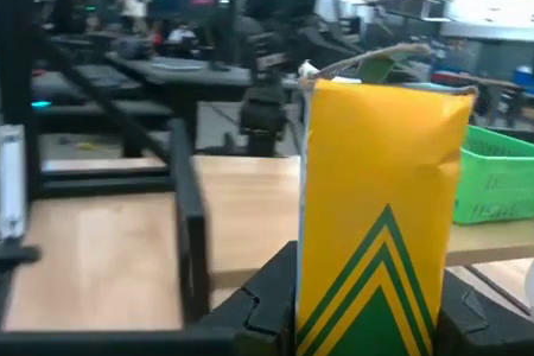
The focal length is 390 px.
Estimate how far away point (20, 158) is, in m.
0.499
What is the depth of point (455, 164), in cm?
6.5
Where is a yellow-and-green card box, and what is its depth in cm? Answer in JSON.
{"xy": [375, 230], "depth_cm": 6.6}
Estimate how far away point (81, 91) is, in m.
0.527
